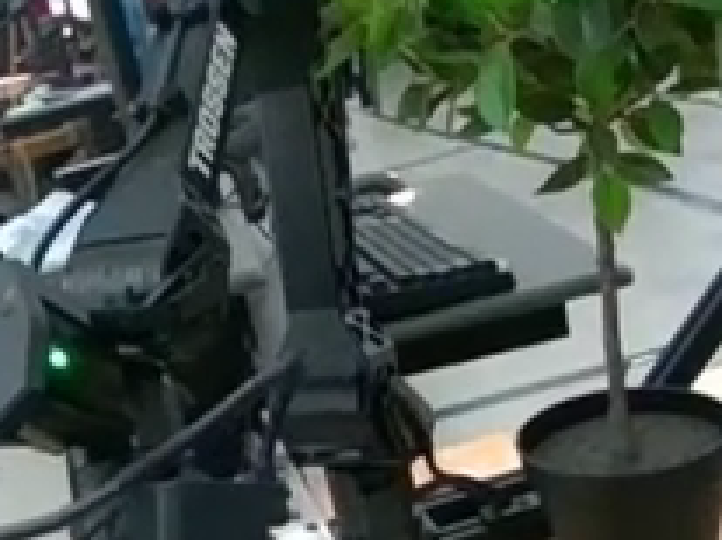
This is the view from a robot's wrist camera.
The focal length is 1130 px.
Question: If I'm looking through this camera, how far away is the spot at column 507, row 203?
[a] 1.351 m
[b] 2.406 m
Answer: [a] 1.351 m

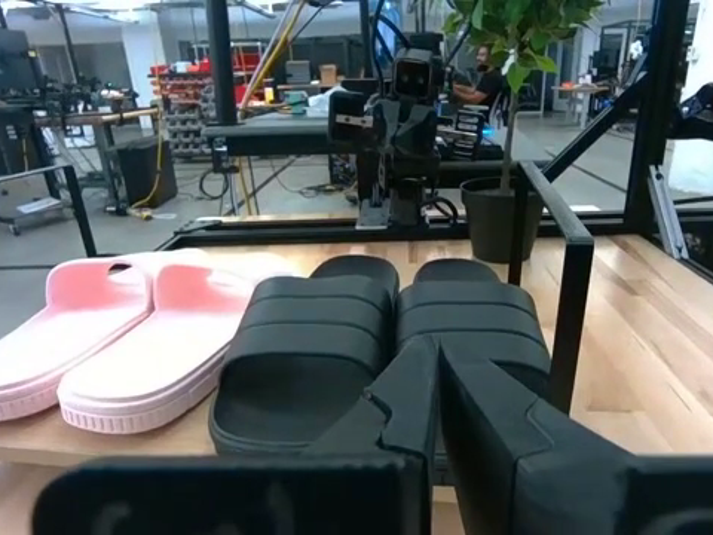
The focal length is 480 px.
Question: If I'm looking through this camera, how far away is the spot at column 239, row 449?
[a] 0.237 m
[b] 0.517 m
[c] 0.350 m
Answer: [a] 0.237 m

